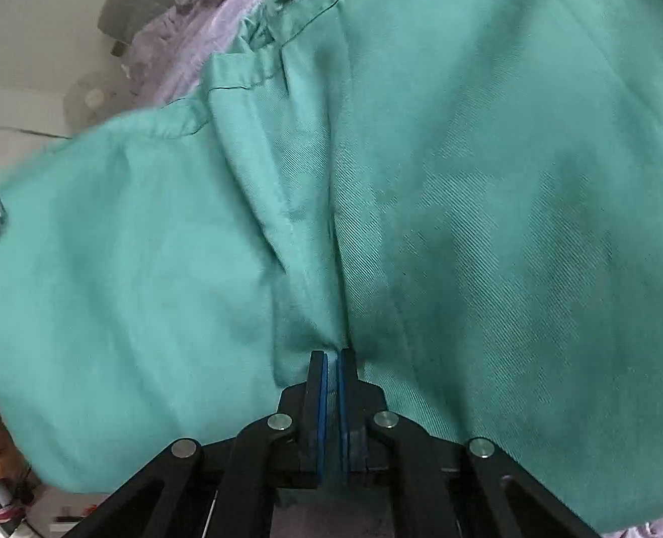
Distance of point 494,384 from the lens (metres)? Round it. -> 0.09
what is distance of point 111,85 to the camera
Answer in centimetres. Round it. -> 135
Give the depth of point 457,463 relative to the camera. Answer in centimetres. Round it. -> 7
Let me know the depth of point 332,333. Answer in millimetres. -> 130
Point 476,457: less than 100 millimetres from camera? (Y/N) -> Y.
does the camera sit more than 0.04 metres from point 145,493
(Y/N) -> Y.
